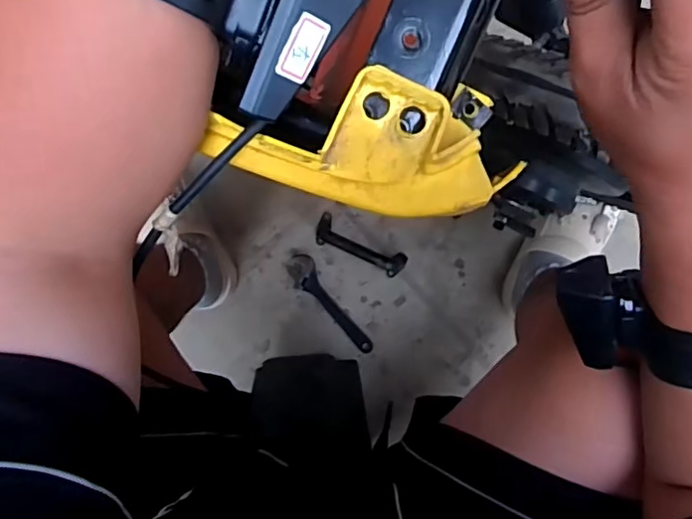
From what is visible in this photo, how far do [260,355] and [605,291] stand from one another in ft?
2.302

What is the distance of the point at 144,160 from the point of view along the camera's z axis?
21.0 cm

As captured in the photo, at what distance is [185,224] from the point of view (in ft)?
2.744

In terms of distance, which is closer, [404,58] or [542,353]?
[404,58]

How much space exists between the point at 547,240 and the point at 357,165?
2.150 feet

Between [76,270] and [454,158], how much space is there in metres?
0.154

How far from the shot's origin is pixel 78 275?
0.718ft

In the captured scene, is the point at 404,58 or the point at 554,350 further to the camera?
the point at 554,350

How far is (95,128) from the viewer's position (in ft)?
0.607

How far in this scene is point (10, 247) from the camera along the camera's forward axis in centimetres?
19.7

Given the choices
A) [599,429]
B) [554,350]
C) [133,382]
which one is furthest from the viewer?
[554,350]

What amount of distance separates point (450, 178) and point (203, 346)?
75.3 cm

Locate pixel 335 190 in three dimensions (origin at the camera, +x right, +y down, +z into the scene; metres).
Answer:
(-0.005, -0.030, 0.250)

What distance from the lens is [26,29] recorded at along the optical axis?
17.1 cm

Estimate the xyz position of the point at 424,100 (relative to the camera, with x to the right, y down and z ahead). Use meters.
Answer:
(0.031, -0.063, 0.226)

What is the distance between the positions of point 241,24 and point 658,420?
0.318 m

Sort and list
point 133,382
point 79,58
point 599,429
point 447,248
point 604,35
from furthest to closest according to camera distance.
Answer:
point 447,248, point 599,429, point 133,382, point 604,35, point 79,58

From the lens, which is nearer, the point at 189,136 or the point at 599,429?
the point at 189,136

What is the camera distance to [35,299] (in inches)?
8.06

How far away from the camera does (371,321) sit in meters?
0.918

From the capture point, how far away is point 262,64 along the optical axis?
0.211 meters

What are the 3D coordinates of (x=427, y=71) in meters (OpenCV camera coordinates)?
(0.034, -0.079, 0.240)

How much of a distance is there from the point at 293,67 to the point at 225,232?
28.39 inches
